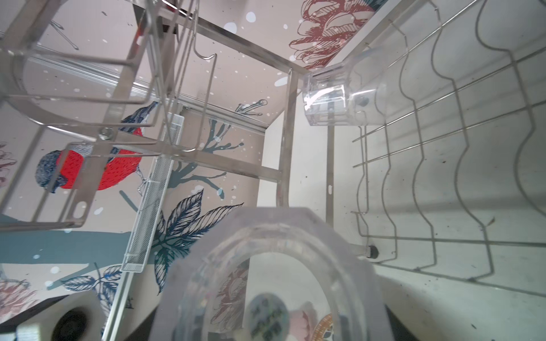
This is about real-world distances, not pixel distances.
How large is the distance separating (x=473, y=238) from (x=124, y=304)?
0.782 meters

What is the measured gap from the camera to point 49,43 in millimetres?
572

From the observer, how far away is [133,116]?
0.679 metres

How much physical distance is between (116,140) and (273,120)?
0.684 m

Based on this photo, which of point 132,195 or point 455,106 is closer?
point 455,106

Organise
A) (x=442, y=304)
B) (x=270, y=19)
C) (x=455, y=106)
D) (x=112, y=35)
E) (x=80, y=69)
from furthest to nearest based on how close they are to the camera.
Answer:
1. (x=80, y=69)
2. (x=112, y=35)
3. (x=270, y=19)
4. (x=455, y=106)
5. (x=442, y=304)

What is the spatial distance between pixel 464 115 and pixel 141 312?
85.0 cm

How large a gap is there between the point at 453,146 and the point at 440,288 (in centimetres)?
13.7

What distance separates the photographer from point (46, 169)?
0.560m

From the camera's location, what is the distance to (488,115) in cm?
18.4

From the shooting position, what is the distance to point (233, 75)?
0.622 meters

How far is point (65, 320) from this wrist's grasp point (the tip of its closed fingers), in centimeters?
14.9

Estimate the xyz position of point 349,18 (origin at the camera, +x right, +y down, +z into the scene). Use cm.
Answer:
(16.7, -30.2, 41.2)

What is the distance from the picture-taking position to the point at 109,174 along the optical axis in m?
0.618

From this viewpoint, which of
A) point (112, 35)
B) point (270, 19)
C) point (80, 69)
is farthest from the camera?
point (80, 69)

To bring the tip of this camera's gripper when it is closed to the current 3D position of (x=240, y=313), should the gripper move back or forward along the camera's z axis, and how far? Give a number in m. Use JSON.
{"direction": "back", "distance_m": 0.027}

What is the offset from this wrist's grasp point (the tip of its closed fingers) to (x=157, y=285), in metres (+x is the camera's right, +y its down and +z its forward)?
(-0.367, 0.303, 0.517)

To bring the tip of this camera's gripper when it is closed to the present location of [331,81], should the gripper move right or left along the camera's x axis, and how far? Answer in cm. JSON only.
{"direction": "right", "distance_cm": 7.0}

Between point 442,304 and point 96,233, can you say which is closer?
point 442,304

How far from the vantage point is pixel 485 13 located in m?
0.202

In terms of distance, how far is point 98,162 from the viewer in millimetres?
159

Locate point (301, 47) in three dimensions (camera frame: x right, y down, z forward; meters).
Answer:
(0.077, -0.291, 0.495)

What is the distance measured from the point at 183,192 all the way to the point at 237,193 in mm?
201

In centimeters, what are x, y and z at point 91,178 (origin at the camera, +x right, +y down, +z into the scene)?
(-14.6, 0.8, 15.5)

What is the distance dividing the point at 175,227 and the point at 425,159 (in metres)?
0.708

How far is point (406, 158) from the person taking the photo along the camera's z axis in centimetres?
24.6

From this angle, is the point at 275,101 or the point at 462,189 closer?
the point at 462,189
